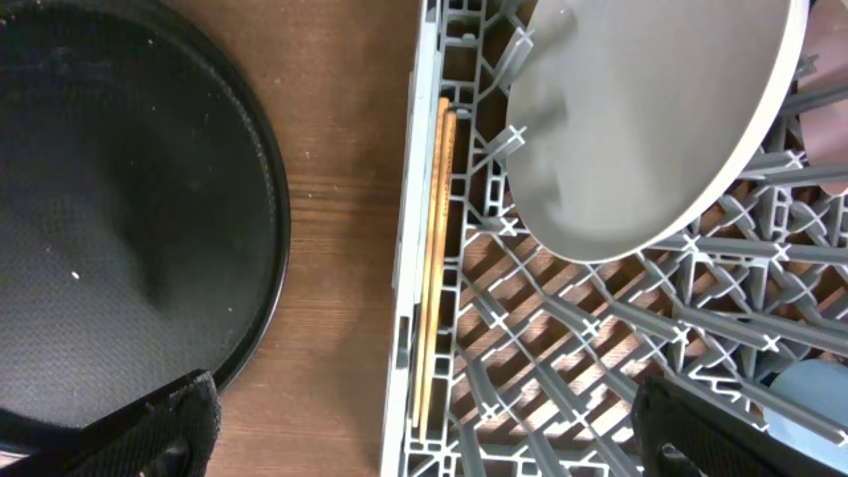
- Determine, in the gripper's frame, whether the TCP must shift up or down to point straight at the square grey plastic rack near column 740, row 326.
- It's down.
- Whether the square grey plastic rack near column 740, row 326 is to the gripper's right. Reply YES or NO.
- YES
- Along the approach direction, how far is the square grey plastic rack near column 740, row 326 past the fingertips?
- 150 millimetres more.
